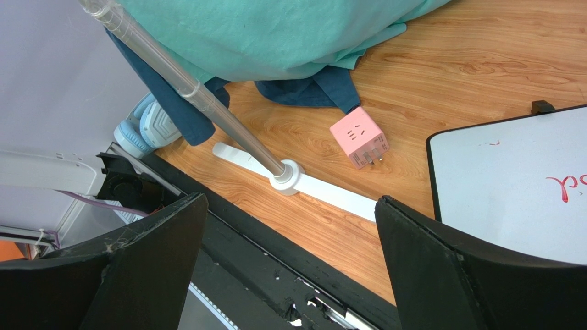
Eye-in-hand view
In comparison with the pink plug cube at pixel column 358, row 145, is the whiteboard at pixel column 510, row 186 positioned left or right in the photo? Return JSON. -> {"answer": "right"}
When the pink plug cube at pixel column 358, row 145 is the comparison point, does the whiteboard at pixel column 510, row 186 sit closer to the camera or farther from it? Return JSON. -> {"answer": "closer"}
